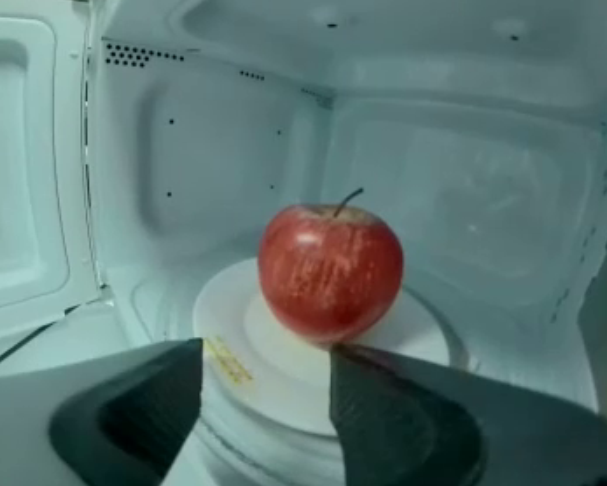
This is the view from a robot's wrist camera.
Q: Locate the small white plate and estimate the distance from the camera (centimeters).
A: (x=226, y=367), 12.8 centimeters
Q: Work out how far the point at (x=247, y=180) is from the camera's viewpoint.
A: 26.0 centimeters.
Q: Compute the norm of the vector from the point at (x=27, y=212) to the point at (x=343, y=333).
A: 21.2 centimeters.
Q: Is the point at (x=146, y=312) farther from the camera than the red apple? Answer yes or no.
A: Yes.
